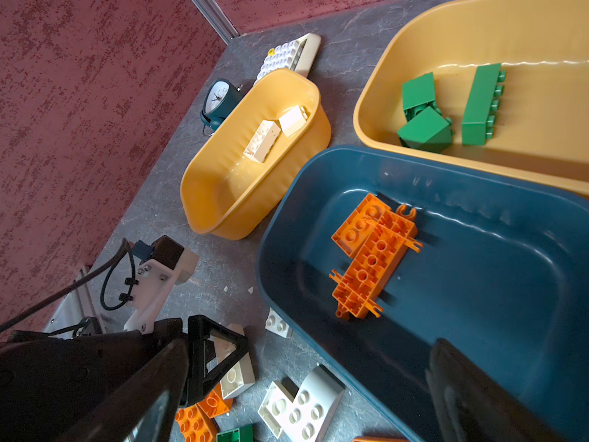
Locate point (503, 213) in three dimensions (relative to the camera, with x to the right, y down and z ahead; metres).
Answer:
(0.159, -0.005, 0.182)

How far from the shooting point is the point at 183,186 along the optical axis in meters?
0.40

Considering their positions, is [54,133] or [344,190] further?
[54,133]

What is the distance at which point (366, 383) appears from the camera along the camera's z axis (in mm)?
168

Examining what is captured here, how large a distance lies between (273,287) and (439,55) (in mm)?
305

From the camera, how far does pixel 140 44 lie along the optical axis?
0.62 meters

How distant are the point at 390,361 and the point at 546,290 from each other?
0.418 feet

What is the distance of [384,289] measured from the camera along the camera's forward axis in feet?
0.78

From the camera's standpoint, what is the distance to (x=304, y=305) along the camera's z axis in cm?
27.1

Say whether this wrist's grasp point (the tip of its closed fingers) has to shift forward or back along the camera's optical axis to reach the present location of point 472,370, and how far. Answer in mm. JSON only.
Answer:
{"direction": "back", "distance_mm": 21}

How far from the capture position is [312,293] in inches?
10.93

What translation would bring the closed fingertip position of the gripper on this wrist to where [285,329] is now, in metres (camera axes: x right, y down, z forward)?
(-0.013, 0.062, 0.179)

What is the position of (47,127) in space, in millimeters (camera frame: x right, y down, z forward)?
(-536, -188, 553)

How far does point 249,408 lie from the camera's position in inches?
10.87

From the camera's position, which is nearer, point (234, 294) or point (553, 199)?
point (553, 199)

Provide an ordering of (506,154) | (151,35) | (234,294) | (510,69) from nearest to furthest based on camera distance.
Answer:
(506,154)
(510,69)
(234,294)
(151,35)

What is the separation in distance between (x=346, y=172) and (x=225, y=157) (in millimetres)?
248

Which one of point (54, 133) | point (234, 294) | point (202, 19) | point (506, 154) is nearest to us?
point (506, 154)

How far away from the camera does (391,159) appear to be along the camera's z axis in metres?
0.21

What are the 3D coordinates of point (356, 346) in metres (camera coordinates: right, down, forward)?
(0.058, 0.108, 0.228)

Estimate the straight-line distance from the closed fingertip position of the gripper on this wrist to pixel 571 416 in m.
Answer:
0.15

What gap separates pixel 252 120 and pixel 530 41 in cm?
35.3

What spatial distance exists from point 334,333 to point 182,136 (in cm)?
60.4

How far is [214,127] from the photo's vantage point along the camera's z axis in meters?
0.49

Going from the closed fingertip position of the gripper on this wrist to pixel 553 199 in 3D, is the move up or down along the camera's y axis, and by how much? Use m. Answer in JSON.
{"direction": "up", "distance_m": 0.061}

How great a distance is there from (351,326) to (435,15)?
0.31 metres

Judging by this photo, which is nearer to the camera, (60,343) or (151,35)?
(60,343)
